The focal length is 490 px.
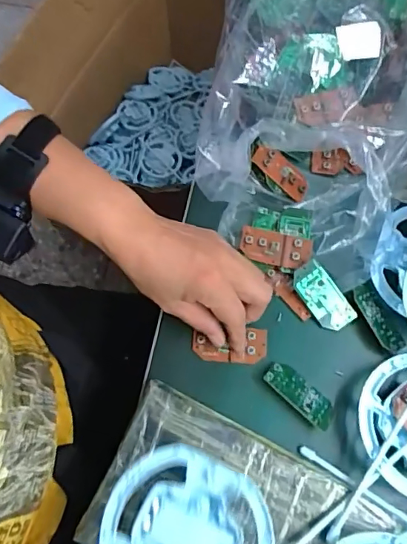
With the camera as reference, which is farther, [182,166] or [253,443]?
[182,166]

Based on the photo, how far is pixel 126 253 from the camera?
1.202 feet

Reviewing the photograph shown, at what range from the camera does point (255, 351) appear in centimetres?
41.2

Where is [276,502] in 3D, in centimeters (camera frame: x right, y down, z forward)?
(5.2, 16.5, 36.4)

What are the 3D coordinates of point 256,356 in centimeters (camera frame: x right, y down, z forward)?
(4.3, 6.9, 41.3)

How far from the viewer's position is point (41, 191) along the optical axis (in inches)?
14.21

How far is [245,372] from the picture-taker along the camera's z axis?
1.359 feet

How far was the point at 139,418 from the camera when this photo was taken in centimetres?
37.9

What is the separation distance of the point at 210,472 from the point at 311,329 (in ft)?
0.492

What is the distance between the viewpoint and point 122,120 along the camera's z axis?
1.231 m

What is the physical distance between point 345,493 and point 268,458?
0.058 metres

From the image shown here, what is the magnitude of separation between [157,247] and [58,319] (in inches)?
7.38

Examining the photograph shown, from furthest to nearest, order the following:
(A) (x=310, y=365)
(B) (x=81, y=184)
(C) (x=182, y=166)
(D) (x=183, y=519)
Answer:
(C) (x=182, y=166), (A) (x=310, y=365), (B) (x=81, y=184), (D) (x=183, y=519)

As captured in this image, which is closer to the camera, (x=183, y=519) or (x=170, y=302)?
(x=183, y=519)

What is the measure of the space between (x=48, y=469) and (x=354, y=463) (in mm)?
242

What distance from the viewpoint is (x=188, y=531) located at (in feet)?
1.066

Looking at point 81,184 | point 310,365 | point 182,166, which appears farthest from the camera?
point 182,166

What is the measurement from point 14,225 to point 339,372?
0.285 metres

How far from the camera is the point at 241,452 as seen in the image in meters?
0.373

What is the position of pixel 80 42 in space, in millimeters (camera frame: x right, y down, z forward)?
(-283, -526, 1095)

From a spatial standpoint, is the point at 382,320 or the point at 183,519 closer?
the point at 183,519

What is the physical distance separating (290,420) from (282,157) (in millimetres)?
230

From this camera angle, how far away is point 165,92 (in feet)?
4.319
